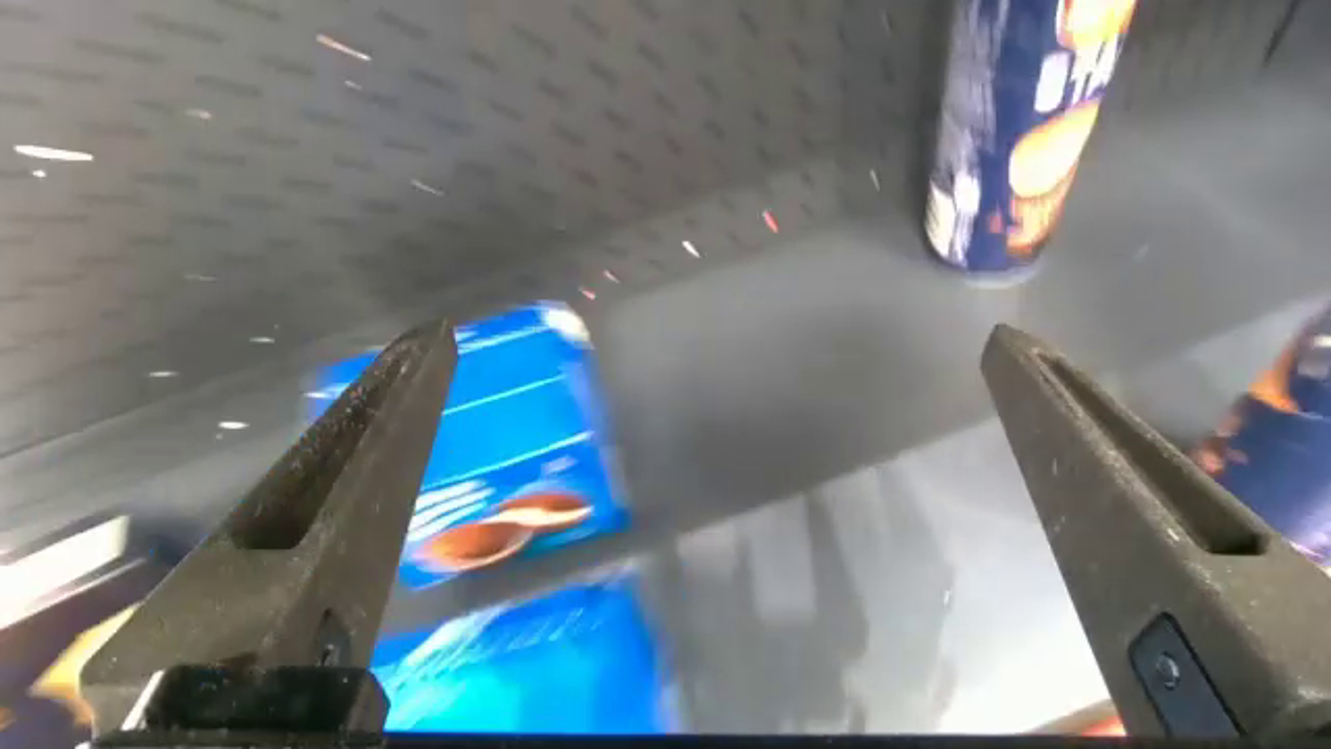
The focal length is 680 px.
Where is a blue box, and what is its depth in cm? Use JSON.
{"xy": [500, 458], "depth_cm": 26.7}
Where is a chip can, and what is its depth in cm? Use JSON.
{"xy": [1020, 125], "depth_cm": 30.7}
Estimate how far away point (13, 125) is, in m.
0.27
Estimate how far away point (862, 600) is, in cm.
29.4
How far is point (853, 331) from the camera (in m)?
0.38
